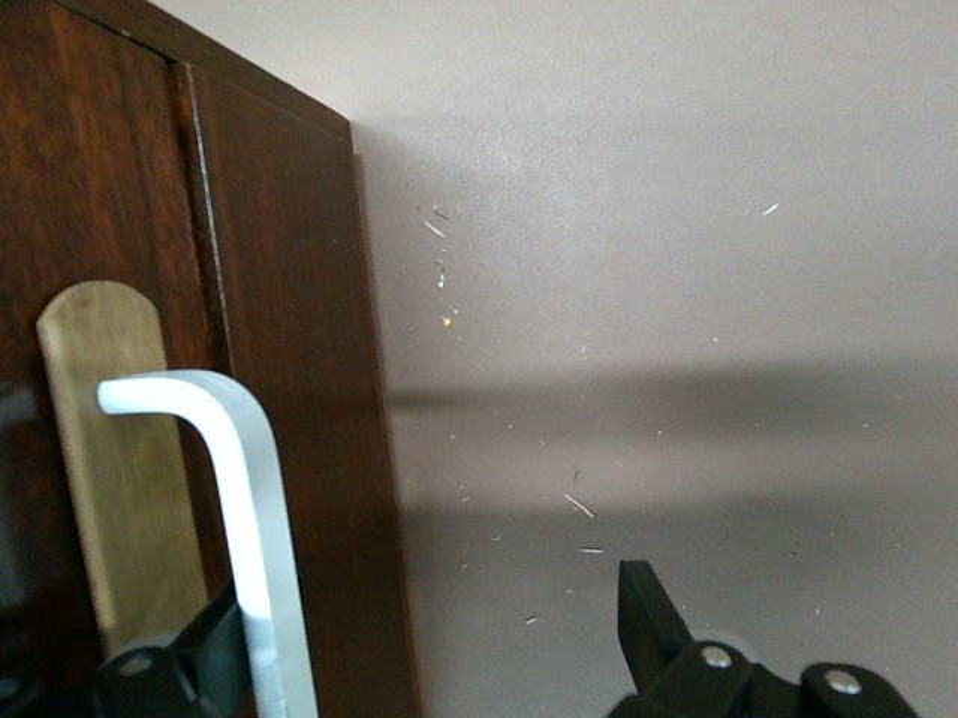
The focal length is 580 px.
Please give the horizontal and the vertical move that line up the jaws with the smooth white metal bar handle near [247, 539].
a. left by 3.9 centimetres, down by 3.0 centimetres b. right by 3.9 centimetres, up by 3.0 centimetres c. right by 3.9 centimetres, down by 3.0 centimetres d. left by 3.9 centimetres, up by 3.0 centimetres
d
